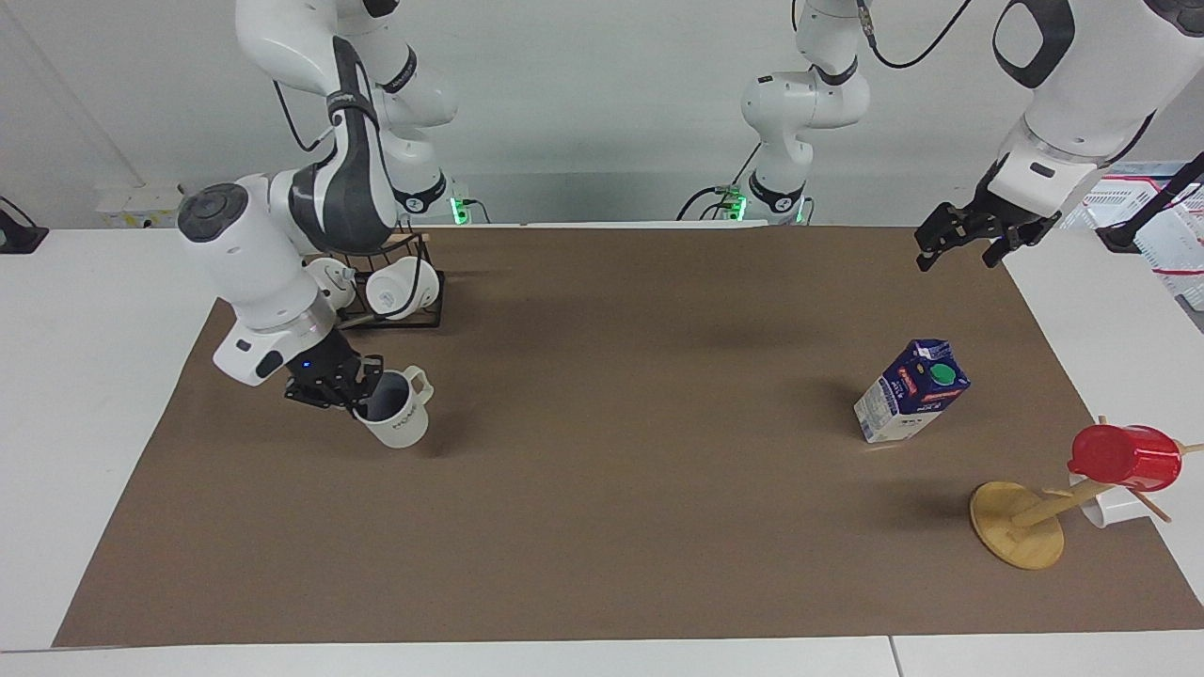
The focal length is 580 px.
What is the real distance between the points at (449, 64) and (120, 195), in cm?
118.3
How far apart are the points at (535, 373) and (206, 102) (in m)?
1.371
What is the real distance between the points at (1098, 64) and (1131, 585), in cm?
76.6
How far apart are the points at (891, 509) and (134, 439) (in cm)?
121.0
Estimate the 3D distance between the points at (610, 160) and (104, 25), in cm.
135.3
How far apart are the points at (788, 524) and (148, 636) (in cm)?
90.4
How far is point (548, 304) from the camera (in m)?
1.120
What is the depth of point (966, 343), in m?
1.083
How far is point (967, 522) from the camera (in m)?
0.886
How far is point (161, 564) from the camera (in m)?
0.824
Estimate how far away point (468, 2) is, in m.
1.453
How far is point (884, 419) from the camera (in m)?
0.910
